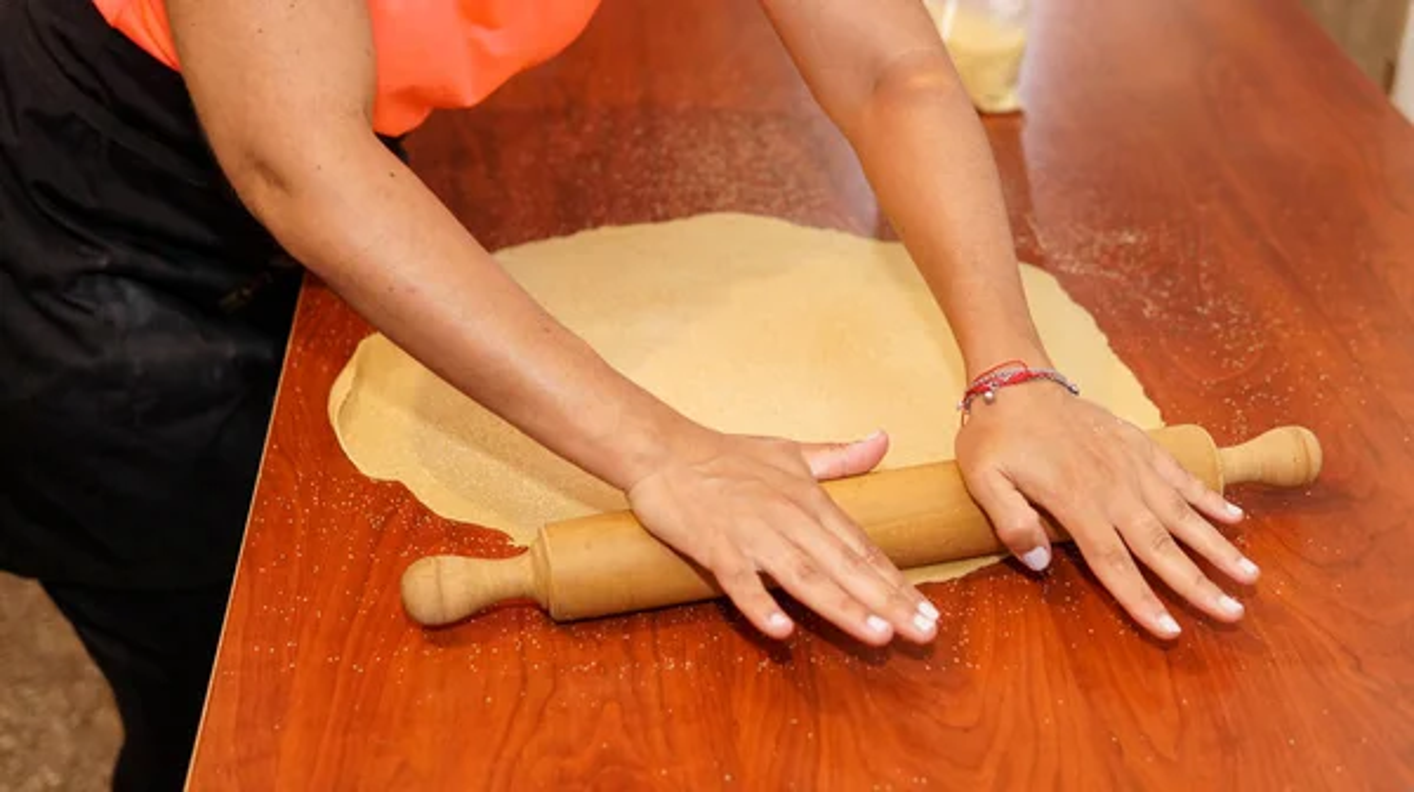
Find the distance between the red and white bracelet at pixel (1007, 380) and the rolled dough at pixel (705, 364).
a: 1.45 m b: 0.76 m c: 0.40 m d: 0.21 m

d

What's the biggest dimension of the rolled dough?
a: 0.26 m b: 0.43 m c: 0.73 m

b

